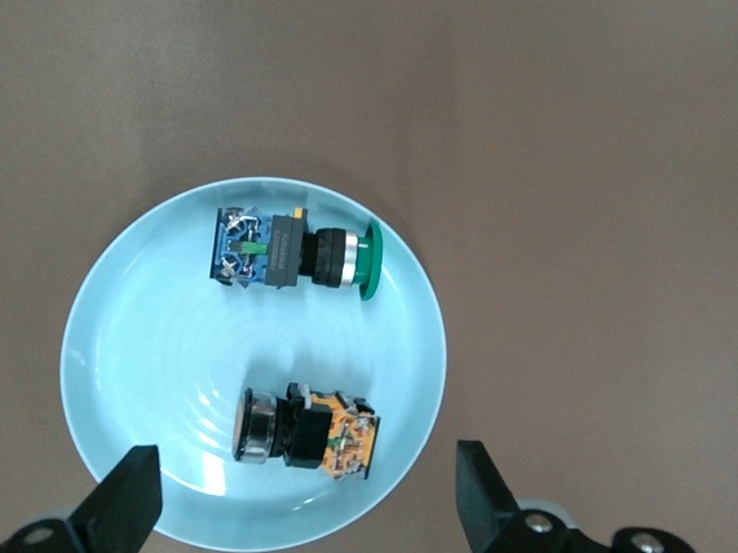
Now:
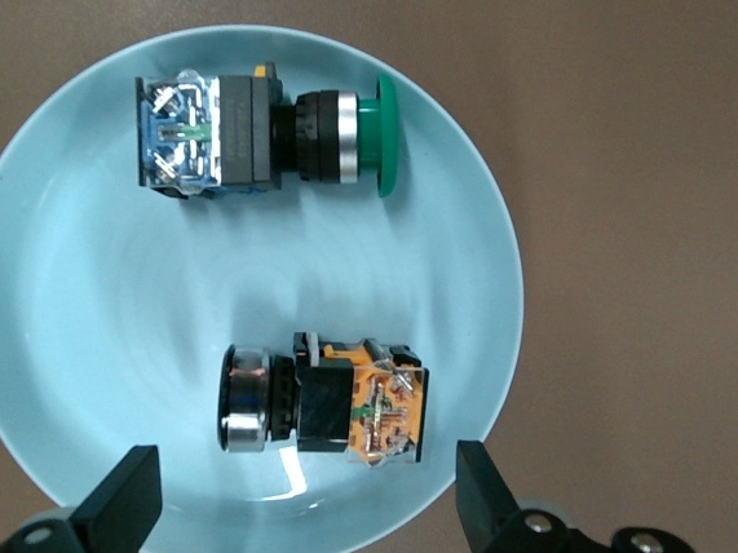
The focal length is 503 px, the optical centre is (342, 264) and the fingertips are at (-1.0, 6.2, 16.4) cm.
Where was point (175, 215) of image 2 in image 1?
[217, 292]
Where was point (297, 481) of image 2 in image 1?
[281, 487]
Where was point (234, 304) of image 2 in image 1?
[249, 357]
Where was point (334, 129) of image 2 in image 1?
[341, 257]
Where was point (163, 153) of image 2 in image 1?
[228, 258]
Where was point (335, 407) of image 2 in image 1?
[317, 437]
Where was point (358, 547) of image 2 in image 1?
[314, 538]
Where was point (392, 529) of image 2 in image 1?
[339, 527]
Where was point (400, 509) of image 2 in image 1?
[347, 513]
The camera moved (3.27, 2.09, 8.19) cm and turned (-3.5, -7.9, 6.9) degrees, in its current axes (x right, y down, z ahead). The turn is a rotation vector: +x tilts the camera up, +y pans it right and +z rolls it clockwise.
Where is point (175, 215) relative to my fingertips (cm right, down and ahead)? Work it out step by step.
Match in image 1: (217, 292)
Lens distortion: small
With the camera's turn undone = (217, 292) rotated by (3.5, 7.9, -6.9) degrees = (291, 271)
Parallax in x = 291 - 175 = 116 px
Pixels from centre = 291 - 342 = -51 px
Depth = (focal length · move right - pixels from centre · move ahead) / parallax = (503 · 3.27 - (-51) · 8.19) / 116 = (1644.81 - (-417.69)) / 116 = 2062.5 / 116 = 17.8 cm
Right of the camera = (x - centre x) · depth / focal length = (175 - 342) · 17.8 / 503 = -5.9 cm
Down from the camera = (y - centre y) · depth / focal length = (215 - 264) · 17.8 / 503 = -1.7 cm
From the fingertips = (right, down, depth) - fingertips = (-5.9, -1.7, 17.8) - (-1.0, 6.2, 16.4) = (-4.9, -7.9, 1.4) cm
Between the fingers? no
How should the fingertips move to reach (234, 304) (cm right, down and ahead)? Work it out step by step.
Match in image 1: (249, 357)
Lens distortion: small
With the camera's turn undone = (249, 357) rotated by (3.5, 7.9, -6.9) degrees = (329, 331)
Parallax in x = 329 - 234 = 95 px
Pixels from centre = 329 - 342 = -13 px
Depth = (focal length · move right - pixels from centre · move ahead) / parallax = (503 · 3.27 - (-13) · 8.19) / 95 = (1644.81 - (-106.47)) / 95 = 1751.28 / 95 = 18.4 cm
Right of the camera = (x - centre x) · depth / focal length = (234 - 342) · 18.4 / 503 = -4.0 cm
Down from the camera = (y - centre y) · depth / focal length = (304 - 264) · 18.4 / 503 = 1.5 cm
From the fingertips = (right, down, depth) - fingertips = (-4.0, 1.5, 18.4) - (-1.0, 6.2, 16.4) = (-3.0, -4.7, 2.0) cm
Between the fingers? no
